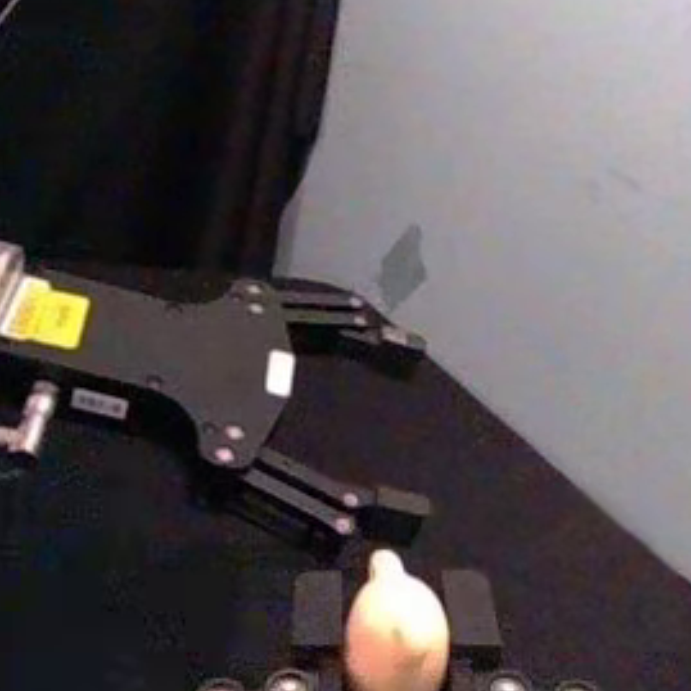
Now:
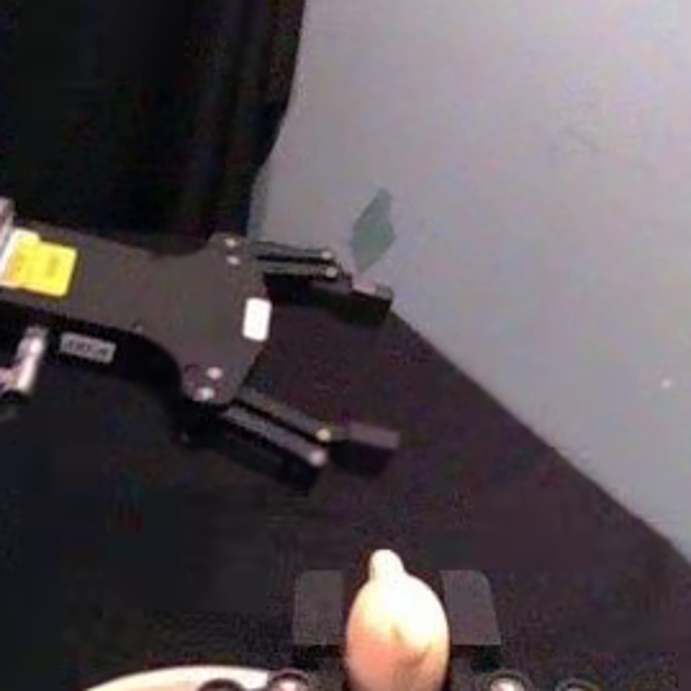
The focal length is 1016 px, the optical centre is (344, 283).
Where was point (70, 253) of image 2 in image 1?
[82, 302]
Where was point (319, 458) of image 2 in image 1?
[346, 525]
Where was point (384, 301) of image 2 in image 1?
[416, 351]
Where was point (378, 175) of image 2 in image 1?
[410, 211]
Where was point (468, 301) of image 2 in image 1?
[502, 342]
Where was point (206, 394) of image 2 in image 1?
[225, 456]
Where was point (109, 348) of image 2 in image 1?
[122, 404]
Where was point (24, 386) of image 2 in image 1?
[31, 447]
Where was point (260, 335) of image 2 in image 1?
[283, 390]
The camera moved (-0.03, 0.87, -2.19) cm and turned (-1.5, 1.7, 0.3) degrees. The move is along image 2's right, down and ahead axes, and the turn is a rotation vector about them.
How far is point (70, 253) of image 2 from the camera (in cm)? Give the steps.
Match in image 1: (82, 302)
Lens distortion: small
Without the rotation = (82, 302) rotated by (1.5, -1.7, -0.3) degrees = (50, 277)
Shift in y = 277 − 253 = 24 px
Pixels from centre = 277 − 283 = -6 px
Depth = (focal length × move down − pixels from centre × move ahead) ÷ shift = (1016 × 0.87 − (-6) × (-2.19)) ÷ 24 = (883.92 − 13.14) ÷ 24 = 870.78 ÷ 24 = 36.3 cm
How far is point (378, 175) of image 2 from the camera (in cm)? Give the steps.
Match in image 1: (410, 211)
Lens distortion: small
Without the rotation = (410, 211) rotated by (1.5, -1.7, -0.3) degrees = (379, 184)
Shift in y = 184 − 175 = 9 px, too small to triangulate
Estimated depth ≈ 84.0 cm
